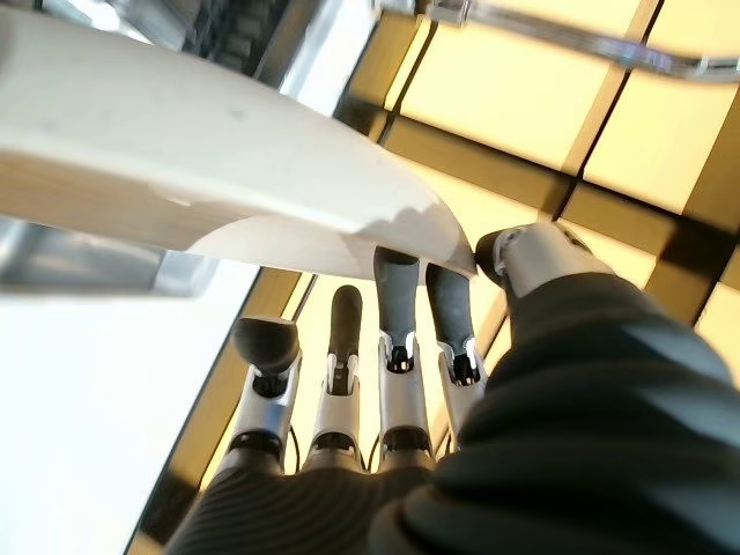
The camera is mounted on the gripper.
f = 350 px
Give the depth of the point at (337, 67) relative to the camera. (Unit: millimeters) 362 mm
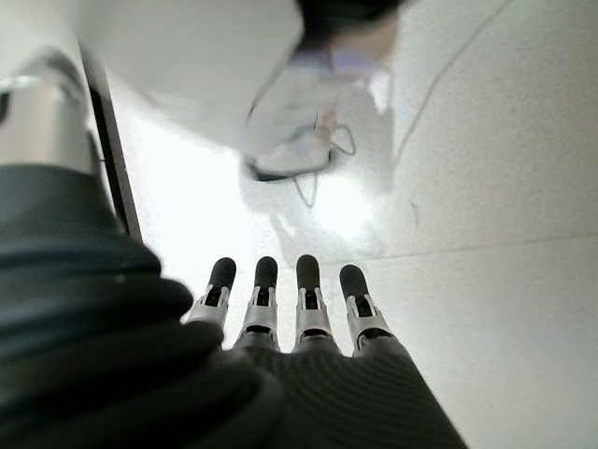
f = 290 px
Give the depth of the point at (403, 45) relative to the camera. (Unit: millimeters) 540 mm
